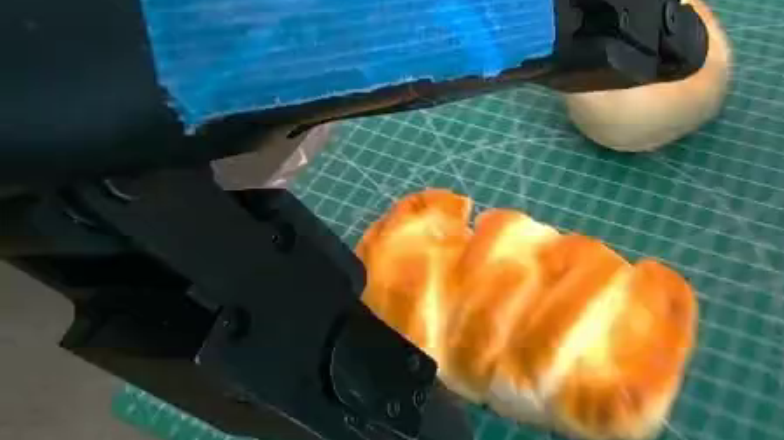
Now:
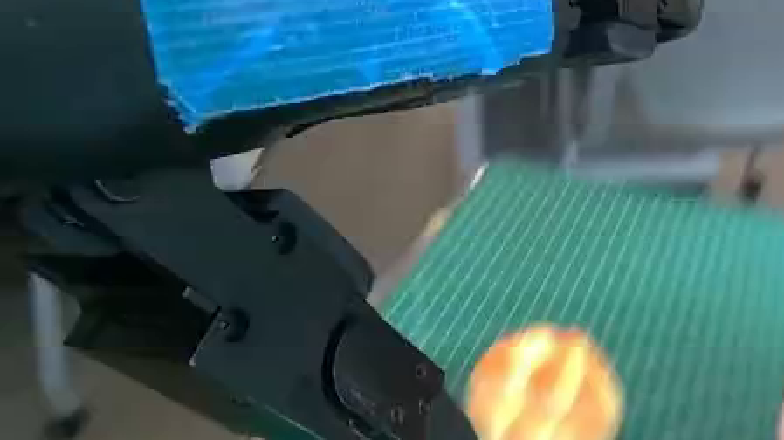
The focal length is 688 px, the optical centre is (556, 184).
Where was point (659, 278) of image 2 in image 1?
out of view
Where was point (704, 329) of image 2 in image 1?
out of view
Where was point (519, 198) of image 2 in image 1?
out of view
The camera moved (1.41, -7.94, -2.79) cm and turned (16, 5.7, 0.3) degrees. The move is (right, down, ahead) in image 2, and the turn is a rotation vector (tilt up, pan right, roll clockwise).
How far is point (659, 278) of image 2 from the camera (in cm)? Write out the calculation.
Same point in image 1: out of view, so can't triangulate
Depth ≈ 43.5 cm
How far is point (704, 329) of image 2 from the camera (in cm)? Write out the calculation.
Same point in image 1: out of view, so can't triangulate
Depth ≈ 40.0 cm
